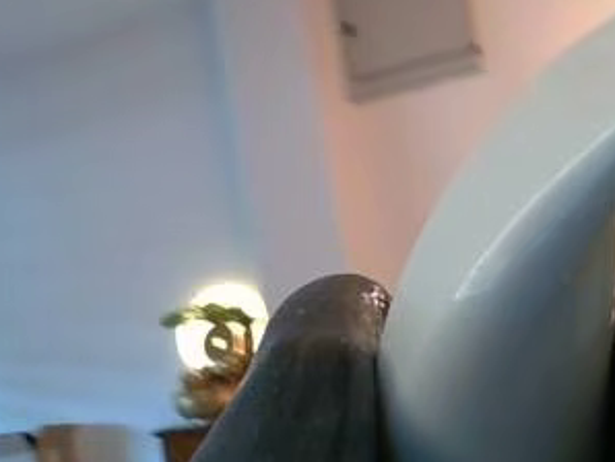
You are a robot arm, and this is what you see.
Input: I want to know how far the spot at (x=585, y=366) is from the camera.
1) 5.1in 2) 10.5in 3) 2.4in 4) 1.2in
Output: 3
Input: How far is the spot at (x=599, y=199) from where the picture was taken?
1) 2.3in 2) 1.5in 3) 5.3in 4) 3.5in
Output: 1
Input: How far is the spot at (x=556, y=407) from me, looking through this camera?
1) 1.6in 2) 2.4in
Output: 2
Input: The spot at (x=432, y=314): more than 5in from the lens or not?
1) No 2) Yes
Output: 1
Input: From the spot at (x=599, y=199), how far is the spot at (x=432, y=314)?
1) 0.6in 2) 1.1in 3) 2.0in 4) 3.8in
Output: 1
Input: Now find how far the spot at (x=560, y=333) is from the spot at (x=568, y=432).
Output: 0.3in.
